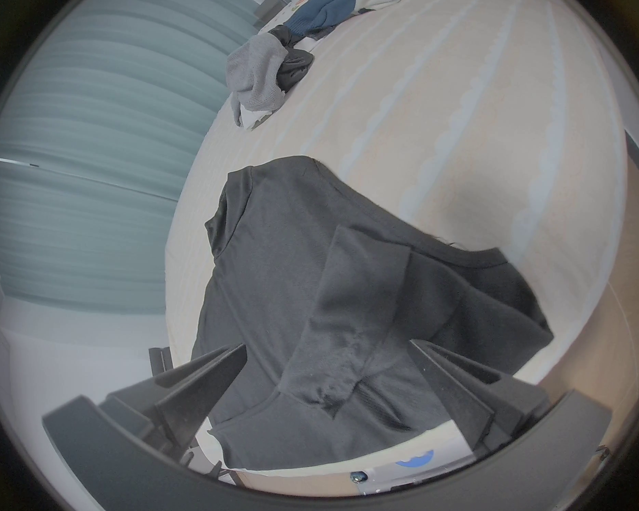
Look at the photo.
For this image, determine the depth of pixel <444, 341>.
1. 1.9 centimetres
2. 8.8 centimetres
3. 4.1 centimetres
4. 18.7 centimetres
2
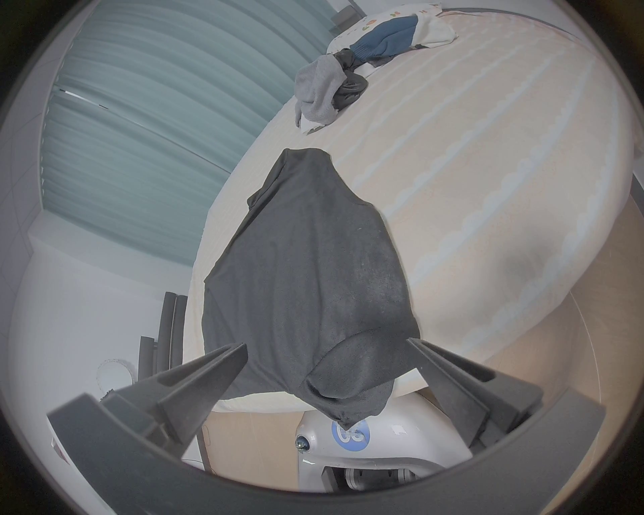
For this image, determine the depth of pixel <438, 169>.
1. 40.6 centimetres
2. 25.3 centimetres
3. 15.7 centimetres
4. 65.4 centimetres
3
